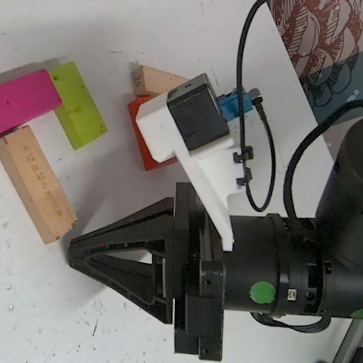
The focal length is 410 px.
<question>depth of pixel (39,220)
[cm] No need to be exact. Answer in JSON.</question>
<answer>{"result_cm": 27}</answer>
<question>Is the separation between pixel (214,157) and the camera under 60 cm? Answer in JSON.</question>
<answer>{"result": true}</answer>
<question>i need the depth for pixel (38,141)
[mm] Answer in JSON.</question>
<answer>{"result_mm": 273}</answer>
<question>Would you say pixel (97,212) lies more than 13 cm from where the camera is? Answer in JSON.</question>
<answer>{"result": true}</answer>
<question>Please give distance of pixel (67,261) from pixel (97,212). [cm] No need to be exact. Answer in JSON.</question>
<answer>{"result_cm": 5}</answer>
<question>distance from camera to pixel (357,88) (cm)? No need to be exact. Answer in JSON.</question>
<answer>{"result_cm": 68}</answer>
